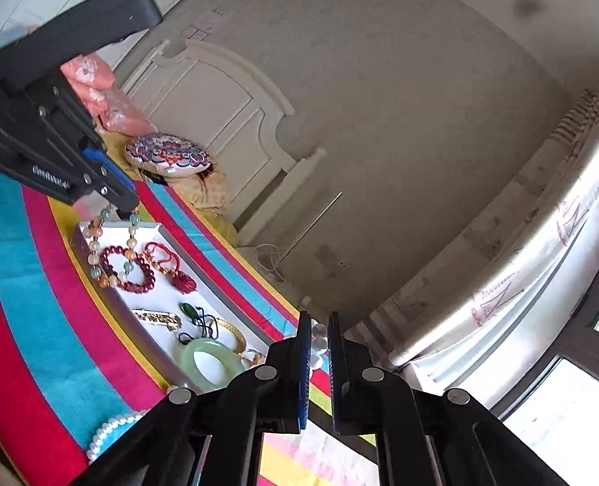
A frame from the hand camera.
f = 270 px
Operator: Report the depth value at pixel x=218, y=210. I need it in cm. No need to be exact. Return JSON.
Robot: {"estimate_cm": 122}
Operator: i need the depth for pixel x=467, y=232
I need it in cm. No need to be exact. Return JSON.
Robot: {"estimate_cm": 93}
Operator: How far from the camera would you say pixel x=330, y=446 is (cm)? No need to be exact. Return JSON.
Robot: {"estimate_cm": 28}
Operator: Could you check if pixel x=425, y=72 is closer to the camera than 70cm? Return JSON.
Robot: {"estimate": false}
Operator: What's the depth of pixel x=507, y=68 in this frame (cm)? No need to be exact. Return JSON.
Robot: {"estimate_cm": 97}
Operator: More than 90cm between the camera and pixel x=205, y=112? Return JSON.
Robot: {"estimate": true}
